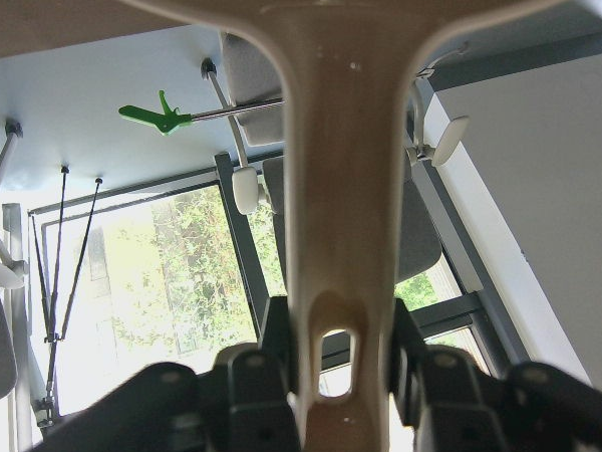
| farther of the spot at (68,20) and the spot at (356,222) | the spot at (68,20) |
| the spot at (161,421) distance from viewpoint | 9.5 cm |
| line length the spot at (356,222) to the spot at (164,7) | 7.2 cm |
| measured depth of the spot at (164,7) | 11.4 cm |
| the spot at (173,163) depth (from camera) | 195.9 cm |
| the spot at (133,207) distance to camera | 215.7 cm |
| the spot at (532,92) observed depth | 195.0 cm |
